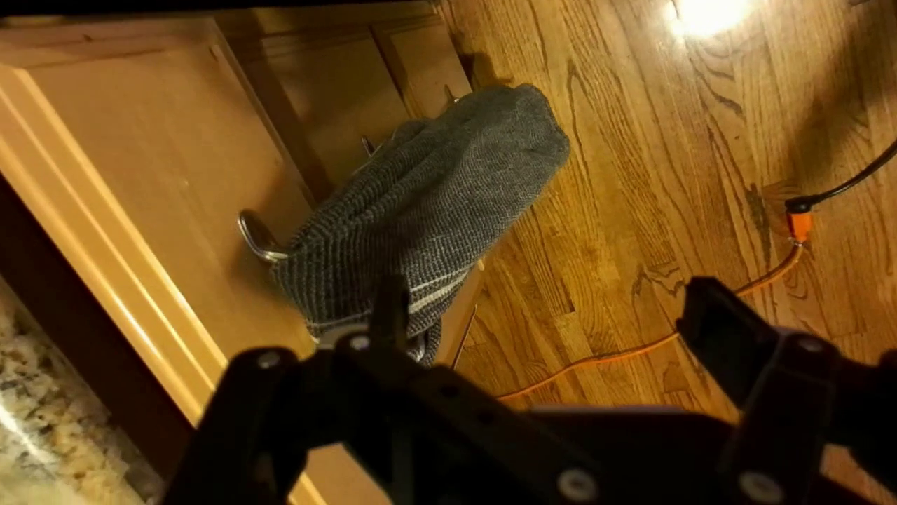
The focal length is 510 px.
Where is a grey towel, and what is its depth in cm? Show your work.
Position in the image: (428, 204)
Endpoints: (359, 168), (485, 251)
Span in the image = √((485 - 359)² + (251 - 168)²) = 151 px
Actual span ≈ 10.0 cm
Distance from the camera = focal length · actual span / span in the image = 510 · 10.0 / 151 = 33.8 cm
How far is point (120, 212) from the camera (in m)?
0.199
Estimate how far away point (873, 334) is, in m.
0.992
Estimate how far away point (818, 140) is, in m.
0.878
